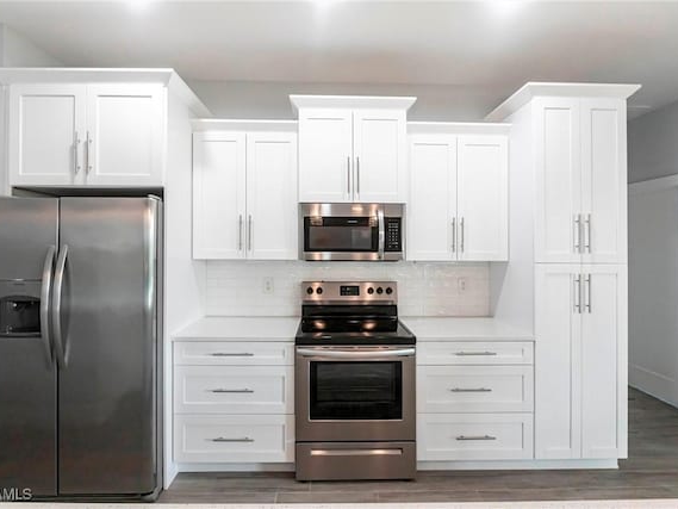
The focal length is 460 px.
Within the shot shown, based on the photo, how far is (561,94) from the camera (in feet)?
9.47

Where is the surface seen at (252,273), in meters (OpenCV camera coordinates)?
(-0.67, 0.15, 3.52)

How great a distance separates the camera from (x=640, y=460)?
10.1ft

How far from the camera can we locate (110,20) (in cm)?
266

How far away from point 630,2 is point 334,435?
2.94 m

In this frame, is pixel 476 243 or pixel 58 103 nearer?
pixel 58 103

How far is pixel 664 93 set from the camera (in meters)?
3.92

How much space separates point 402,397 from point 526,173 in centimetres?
164

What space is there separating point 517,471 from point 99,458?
2480 mm

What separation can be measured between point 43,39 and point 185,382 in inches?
92.4

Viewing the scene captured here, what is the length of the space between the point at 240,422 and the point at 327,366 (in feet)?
2.10

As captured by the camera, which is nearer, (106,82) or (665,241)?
(106,82)

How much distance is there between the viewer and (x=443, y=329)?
3.08m

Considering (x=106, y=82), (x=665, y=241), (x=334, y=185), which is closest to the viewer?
(x=106, y=82)

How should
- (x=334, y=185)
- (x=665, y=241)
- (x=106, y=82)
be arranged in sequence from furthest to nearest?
(x=665, y=241) → (x=334, y=185) → (x=106, y=82)

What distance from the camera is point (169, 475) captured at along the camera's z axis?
2710 millimetres

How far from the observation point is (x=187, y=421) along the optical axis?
109 inches

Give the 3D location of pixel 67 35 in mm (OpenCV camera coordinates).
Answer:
(-1703, -1374, 2838)

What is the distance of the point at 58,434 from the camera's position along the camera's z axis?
244cm

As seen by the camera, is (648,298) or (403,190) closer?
(403,190)

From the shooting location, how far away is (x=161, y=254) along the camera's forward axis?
2614 mm

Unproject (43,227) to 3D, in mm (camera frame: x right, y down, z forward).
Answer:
(-1583, -147, 2424)

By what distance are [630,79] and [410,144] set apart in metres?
1.91
